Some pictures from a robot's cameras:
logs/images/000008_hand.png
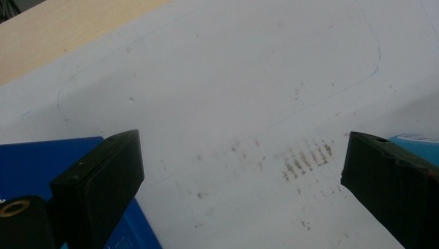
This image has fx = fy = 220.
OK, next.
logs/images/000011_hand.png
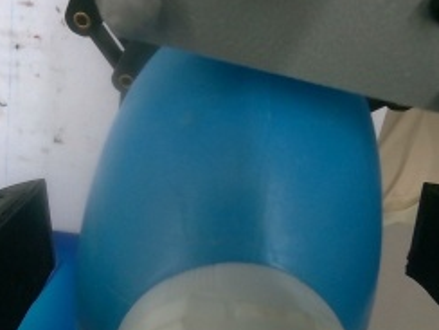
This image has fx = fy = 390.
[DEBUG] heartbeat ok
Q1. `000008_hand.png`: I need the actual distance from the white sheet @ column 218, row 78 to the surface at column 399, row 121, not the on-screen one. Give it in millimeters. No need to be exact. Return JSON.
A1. {"estimate_mm": 249}

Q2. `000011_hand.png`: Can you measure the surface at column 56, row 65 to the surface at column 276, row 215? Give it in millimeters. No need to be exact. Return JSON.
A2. {"estimate_mm": 268}

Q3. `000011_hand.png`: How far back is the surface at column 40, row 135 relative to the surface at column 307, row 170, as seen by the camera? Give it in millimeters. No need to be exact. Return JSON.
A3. {"estimate_mm": 227}

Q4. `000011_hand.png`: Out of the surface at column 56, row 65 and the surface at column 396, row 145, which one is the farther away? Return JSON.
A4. {"estimate": "surface at column 396, row 145"}

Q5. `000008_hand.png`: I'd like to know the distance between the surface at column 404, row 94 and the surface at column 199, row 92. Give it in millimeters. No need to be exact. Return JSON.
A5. {"estimate_mm": 273}

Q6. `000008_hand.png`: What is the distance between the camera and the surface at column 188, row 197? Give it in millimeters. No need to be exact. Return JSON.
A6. {"estimate_mm": 302}

